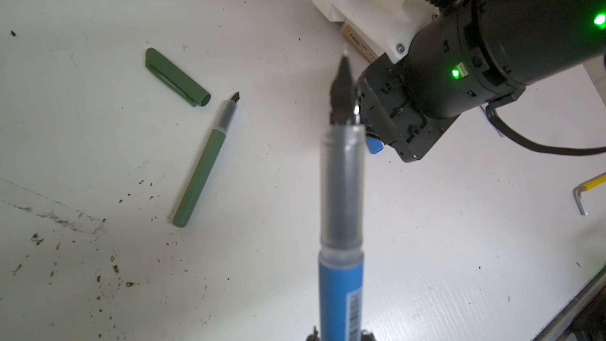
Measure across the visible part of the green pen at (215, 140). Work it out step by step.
Actual span ≈ 12.2 cm
Edge pixels: (177, 226), (237, 92)
Apparent span = √((237 − 177)² + (226 − 92)²) = 147 px
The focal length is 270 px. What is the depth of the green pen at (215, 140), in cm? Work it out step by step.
Depth = focal length × actual span / apparent span = 270 × 12.2 / 147 = 22.4 cm
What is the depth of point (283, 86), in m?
0.27
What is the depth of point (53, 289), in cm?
17.4
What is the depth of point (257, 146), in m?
0.24
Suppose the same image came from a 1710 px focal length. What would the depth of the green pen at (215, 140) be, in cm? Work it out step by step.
Depth = focal length × actual span / apparent span = 1710 × 12.2 / 147 = 141.9 cm
